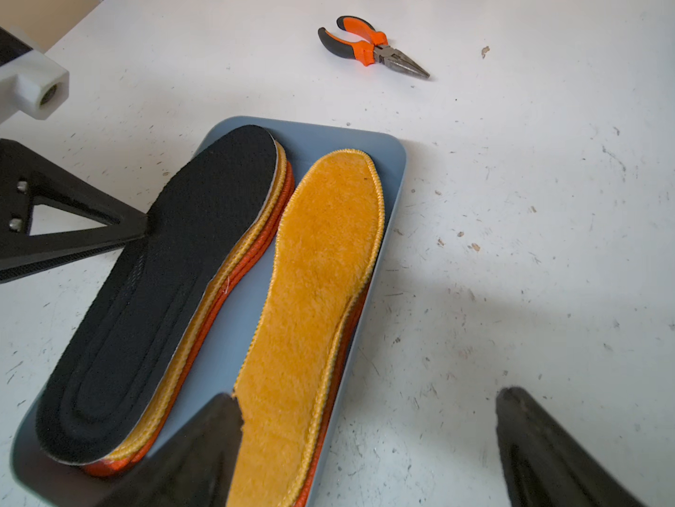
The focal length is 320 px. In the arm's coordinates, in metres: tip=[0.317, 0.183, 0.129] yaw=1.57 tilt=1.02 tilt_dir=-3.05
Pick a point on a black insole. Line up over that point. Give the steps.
Black insole: pixel (112, 365)
Where the gripper would land: (393, 427)
Gap right in the image ≈ -0.179 m
Gap up in the image ≈ 0.031 m
Image right, in the arm's axes = (cos(yaw), sin(yaw)) = (cos(1.57), sin(1.57)) = (0.001, 1.000)
Image up, in the arm's axes = (-sin(yaw), cos(yaw)) = (-1.000, 0.001)
Move = gap right × image right + gap up × image up = -0.179 × (0.001, 1.000) + 0.031 × (-1.000, 0.001) = (-0.031, -0.179) m
Target = tip + move = (0.317, 0.183) + (-0.031, -0.179) = (0.286, 0.004) m
Length of the move = √((-0.031)² + (-0.179)²) = 0.182 m
Lined up before the move (within 0.02 m)? 0.182 ≥ 0.02, so no
